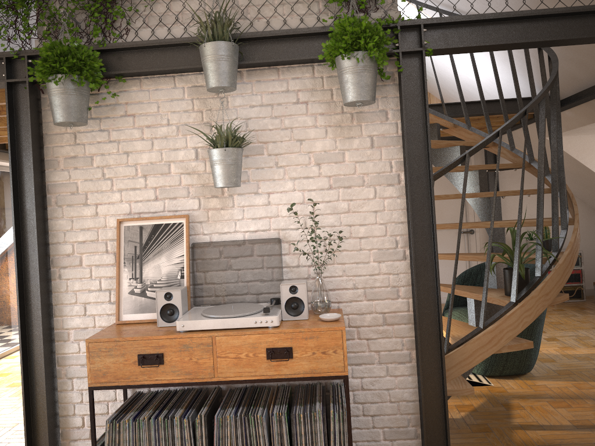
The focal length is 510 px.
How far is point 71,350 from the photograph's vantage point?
2975 millimetres

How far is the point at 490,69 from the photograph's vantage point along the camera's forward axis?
18.2ft

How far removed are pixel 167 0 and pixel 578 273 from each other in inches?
257

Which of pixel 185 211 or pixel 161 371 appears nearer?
pixel 161 371

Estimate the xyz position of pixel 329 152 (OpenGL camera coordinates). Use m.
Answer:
(0.18, 0.28, -2.91)

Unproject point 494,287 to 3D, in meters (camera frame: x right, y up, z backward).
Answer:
(1.39, -0.61, -3.62)

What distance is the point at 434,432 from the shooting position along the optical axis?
9.27 ft

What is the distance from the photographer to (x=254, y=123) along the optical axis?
115 inches

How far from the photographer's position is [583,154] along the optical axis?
245 inches

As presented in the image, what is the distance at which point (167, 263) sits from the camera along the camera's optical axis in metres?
2.87

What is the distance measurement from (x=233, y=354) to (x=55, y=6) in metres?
2.15

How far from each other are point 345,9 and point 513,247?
6.10 ft

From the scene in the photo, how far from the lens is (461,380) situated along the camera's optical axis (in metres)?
3.13

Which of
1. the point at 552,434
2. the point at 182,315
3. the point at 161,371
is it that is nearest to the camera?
the point at 161,371

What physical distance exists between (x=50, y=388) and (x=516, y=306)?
2.73 metres

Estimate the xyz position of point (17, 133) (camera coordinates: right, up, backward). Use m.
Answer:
(-1.61, 0.39, -2.96)

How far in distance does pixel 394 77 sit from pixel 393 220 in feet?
2.65

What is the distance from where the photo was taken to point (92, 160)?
298cm

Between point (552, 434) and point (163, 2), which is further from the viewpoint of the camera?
point (552, 434)

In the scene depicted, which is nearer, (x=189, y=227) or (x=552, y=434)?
(x=189, y=227)

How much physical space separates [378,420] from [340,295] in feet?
2.39

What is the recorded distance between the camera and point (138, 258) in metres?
2.88

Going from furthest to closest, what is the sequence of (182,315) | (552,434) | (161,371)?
(552,434) > (182,315) > (161,371)
